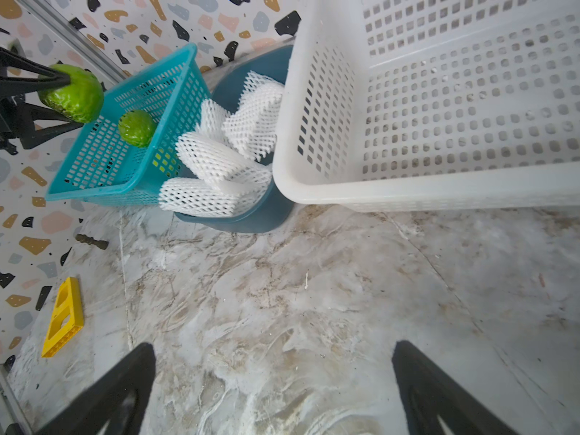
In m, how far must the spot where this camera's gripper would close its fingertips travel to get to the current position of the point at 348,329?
0.146

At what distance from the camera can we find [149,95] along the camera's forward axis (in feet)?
1.618

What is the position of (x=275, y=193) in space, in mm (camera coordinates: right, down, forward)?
(-16, -24, 256)

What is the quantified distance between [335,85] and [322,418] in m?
0.293

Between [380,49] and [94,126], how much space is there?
0.597 m

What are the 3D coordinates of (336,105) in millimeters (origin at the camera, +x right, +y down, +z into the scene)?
(48, -109, 258)

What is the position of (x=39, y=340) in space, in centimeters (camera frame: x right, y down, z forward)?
(-50.8, 23.2, 46.2)

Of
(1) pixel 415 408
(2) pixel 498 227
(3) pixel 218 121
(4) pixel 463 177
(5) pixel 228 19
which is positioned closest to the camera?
(1) pixel 415 408

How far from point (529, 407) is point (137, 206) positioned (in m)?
0.574

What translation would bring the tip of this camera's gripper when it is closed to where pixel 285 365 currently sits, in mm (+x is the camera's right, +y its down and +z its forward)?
(0, 82, 140)

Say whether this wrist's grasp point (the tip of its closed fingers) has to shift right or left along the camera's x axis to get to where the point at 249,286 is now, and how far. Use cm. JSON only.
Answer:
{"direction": "left", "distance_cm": 4.4}

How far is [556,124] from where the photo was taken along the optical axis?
0.684ft

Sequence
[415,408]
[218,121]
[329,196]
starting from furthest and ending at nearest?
[218,121] > [329,196] > [415,408]

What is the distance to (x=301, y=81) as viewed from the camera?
220mm

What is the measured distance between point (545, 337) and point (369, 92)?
0.870ft

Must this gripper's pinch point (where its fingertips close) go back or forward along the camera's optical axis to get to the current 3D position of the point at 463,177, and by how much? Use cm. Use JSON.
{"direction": "forward", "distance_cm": 3.3}

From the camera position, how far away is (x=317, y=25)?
0.812ft

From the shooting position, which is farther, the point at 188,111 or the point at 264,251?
the point at 188,111

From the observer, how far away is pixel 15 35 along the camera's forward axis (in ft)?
1.646

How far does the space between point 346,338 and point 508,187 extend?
160mm

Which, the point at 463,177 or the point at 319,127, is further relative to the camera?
the point at 319,127

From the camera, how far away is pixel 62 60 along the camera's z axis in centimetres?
57.2

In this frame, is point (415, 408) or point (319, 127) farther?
point (319, 127)

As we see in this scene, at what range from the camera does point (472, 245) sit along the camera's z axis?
0.207 metres

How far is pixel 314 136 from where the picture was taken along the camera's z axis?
21.8 centimetres

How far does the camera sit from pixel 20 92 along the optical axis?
10.51 inches

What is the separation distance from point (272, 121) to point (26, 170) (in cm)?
65.6
